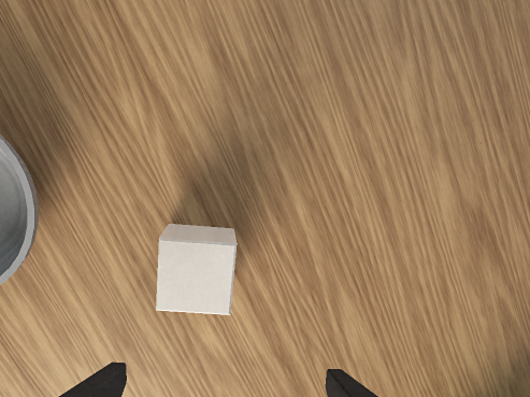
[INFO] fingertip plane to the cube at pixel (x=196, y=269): 0.026 metres
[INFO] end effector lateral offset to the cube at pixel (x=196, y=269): Left: 0.013 metres
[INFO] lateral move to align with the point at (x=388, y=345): Right: 0.091 metres
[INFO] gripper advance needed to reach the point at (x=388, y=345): 0.066 metres
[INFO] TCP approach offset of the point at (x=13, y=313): 0.057 metres
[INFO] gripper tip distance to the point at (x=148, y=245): 0.081 metres
